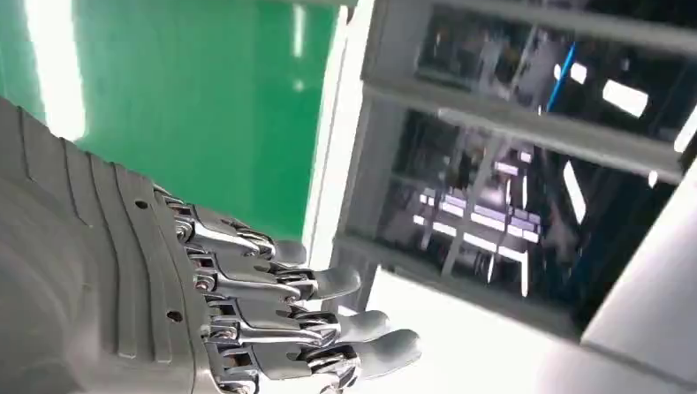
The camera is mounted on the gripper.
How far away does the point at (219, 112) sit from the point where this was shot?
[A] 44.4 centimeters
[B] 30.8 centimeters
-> [A] 44.4 centimeters
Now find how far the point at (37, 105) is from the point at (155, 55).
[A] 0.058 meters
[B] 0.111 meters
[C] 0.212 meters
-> [B] 0.111 meters
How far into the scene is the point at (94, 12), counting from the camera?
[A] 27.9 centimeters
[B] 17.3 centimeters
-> [A] 27.9 centimeters
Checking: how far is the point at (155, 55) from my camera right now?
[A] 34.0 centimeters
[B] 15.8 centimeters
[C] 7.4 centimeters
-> [A] 34.0 centimeters
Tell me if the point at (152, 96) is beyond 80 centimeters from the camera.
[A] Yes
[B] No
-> [B] No
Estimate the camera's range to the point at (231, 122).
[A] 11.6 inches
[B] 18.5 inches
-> [B] 18.5 inches
